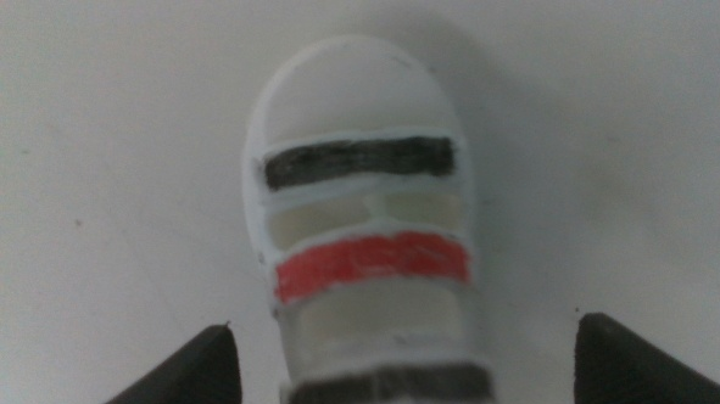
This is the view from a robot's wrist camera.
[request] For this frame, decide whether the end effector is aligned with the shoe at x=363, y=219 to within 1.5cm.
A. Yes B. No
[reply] B
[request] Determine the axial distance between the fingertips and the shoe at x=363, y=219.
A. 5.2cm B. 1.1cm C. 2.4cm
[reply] B
